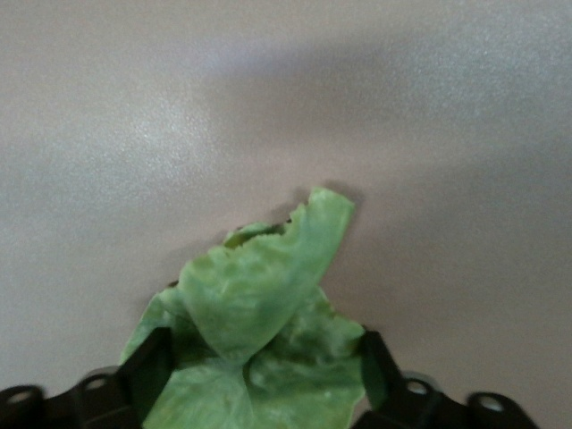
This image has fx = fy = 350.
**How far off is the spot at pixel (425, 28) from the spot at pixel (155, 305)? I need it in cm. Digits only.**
14.0

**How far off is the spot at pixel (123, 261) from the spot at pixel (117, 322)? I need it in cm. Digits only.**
2.9

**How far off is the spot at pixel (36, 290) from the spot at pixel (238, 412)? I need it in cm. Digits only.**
10.1

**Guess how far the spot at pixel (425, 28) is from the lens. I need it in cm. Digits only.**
11.7

